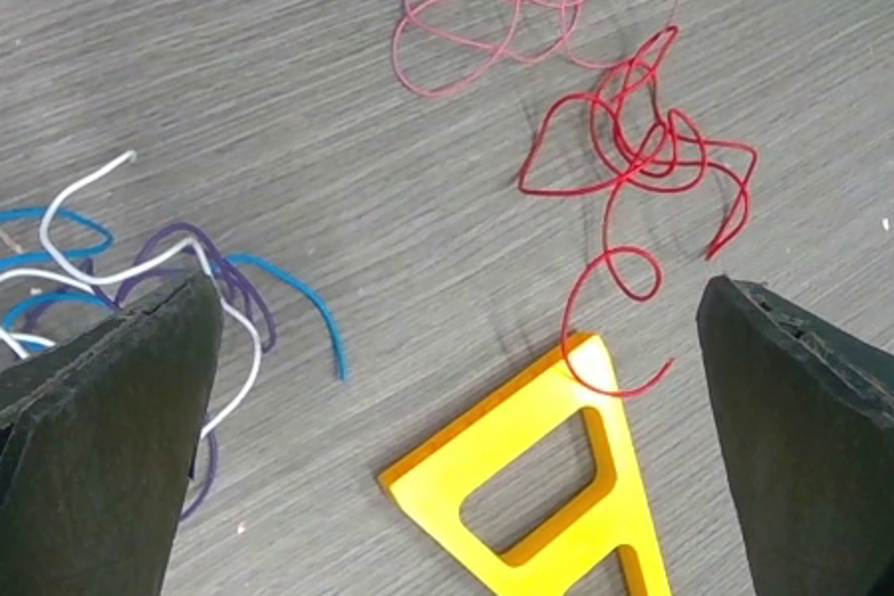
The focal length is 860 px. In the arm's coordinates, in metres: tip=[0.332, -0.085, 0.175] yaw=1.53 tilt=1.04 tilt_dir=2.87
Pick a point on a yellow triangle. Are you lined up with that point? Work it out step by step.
Yellow triangle: pixel (596, 527)
Where the gripper would land if lowered straight down: (305, 294)
Gap right in the picture ≈ 0.110 m
Gap up in the picture ≈ -0.086 m
Picture right, in the arm's axes = (cos(yaw), sin(yaw)) = (cos(1.53), sin(1.53)) = (0.041, 0.999)
Picture up, in the arm's axes = (-sin(yaw), cos(yaw)) = (-0.999, 0.041)
Move = gap right × picture right + gap up × picture up = 0.110 × (0.041, 0.999) + (-0.086) × (-0.999, 0.041) = (0.090, 0.106) m
New position = tip + move = (0.332, -0.085) + (0.090, 0.106) = (0.422, 0.021) m
Length of the move = √(0.090² + 0.106²) = 0.139 m
Lined up (within 0.02 m)? 0.139 ≥ 0.02, so no
